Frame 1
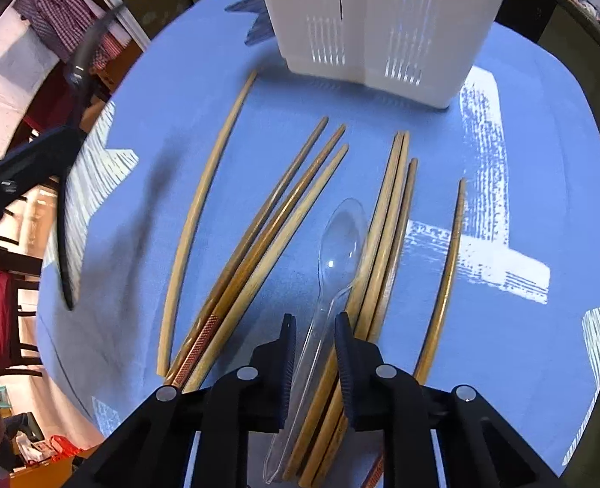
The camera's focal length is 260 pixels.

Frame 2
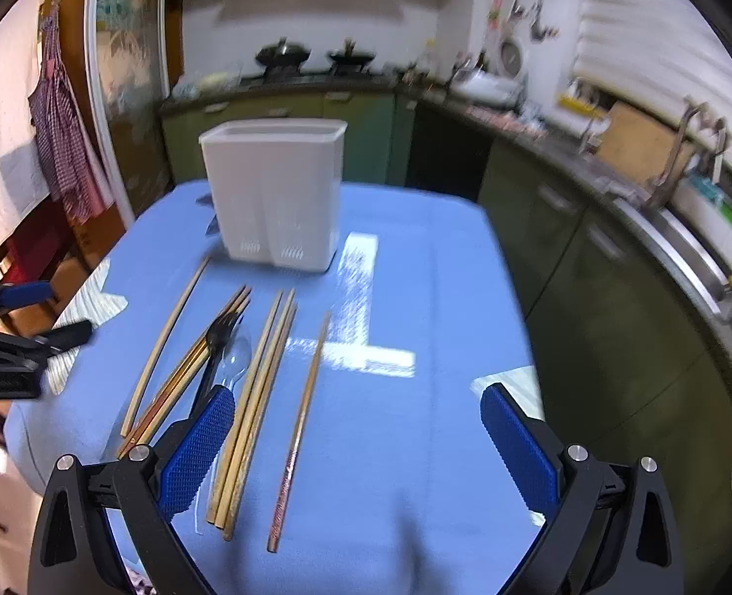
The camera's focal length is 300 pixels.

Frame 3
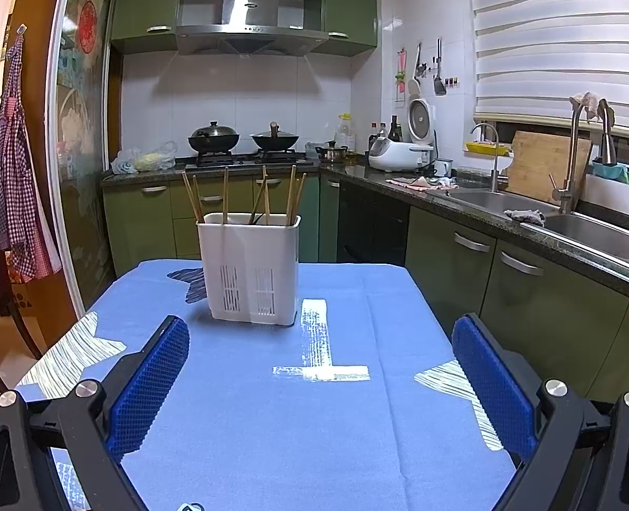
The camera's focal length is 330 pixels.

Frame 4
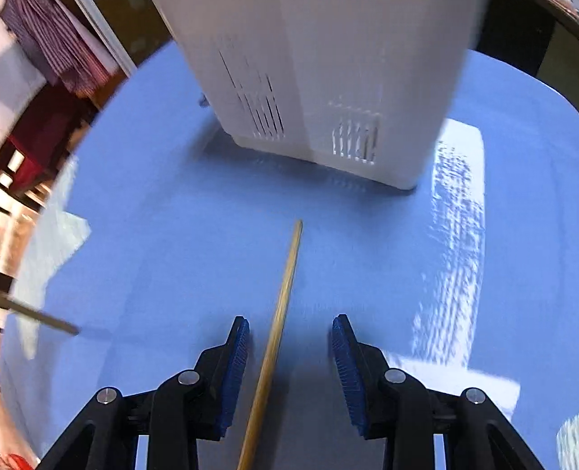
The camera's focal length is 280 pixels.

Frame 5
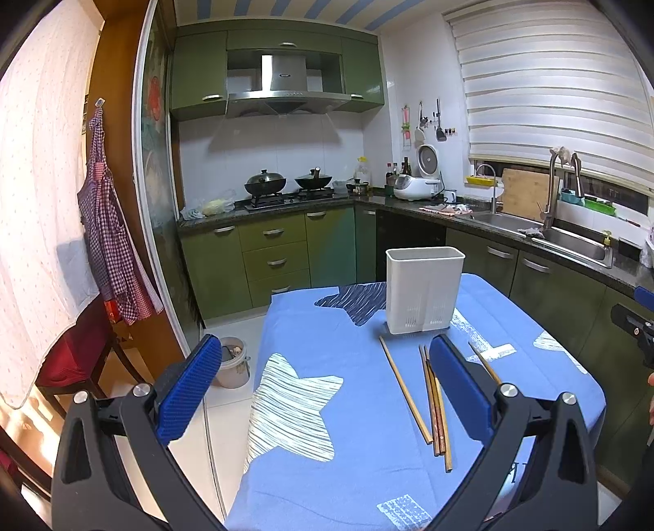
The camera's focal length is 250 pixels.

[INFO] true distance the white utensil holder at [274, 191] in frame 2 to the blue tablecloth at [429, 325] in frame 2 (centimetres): 20.2
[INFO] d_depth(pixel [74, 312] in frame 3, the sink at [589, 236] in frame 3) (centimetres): 47.0
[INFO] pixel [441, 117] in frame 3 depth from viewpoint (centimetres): 157.7
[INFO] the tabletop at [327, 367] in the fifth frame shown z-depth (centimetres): 40.4
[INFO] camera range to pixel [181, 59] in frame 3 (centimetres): 182.0
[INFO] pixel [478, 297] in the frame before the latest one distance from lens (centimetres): 12.8
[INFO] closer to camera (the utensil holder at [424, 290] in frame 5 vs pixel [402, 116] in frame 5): utensil holder at [424, 290] in frame 5
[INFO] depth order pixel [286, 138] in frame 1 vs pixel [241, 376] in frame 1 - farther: pixel [286, 138] in frame 1
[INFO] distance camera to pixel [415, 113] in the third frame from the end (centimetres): 166.3
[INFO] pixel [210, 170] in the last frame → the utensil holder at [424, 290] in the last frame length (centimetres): 200.7
